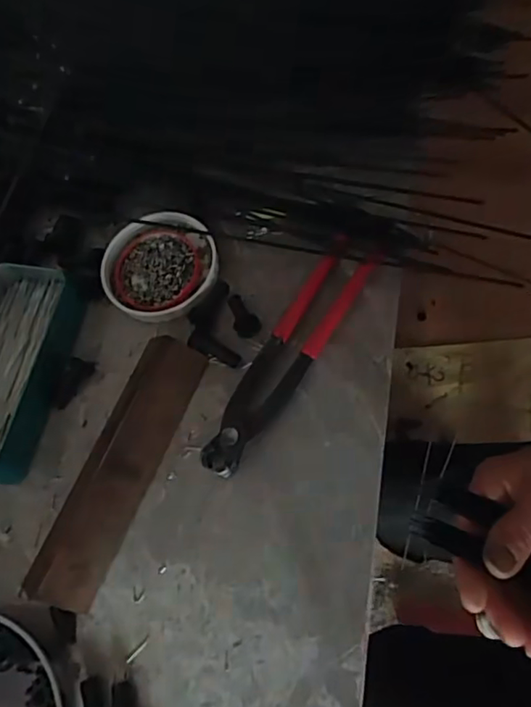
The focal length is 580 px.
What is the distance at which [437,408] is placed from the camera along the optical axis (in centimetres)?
118.8

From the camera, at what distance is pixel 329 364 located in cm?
40.2

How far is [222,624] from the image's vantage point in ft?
1.16

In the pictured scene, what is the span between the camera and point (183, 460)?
398mm

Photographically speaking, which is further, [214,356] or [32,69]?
[32,69]

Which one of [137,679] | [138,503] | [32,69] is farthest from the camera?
[32,69]

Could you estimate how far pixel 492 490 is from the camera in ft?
1.13

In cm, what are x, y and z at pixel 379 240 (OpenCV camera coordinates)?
(8.6, -8.5, 43.0)

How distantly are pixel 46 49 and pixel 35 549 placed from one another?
39.5 cm

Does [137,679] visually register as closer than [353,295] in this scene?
Yes

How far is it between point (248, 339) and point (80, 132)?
223mm

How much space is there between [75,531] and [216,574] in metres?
0.09

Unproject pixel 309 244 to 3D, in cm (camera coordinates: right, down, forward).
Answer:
(3.3, -8.2, 43.2)

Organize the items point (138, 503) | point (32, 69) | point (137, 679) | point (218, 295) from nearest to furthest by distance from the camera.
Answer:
point (137, 679) → point (138, 503) → point (218, 295) → point (32, 69)

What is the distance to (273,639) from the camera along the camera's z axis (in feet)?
1.13

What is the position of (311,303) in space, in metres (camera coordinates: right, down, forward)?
(0.034, -0.036, 0.421)

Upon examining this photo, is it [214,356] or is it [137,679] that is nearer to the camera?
[137,679]

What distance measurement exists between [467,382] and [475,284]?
21.9 centimetres

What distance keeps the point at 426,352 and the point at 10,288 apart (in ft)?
3.12

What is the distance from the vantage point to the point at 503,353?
122.8 cm

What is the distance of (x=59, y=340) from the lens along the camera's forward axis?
44.3cm

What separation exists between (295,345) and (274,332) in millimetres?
18

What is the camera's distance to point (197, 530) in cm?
37.8
